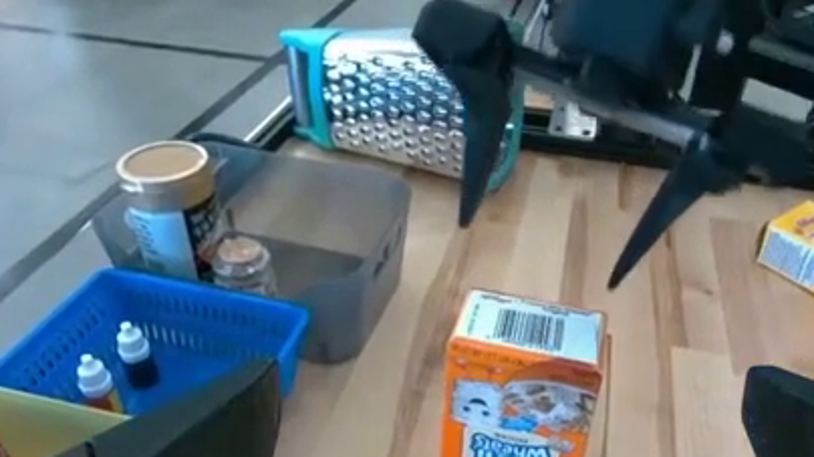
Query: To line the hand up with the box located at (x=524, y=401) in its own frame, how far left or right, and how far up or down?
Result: right 2.1 cm, down 10.8 cm
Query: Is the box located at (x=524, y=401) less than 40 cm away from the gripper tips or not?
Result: yes
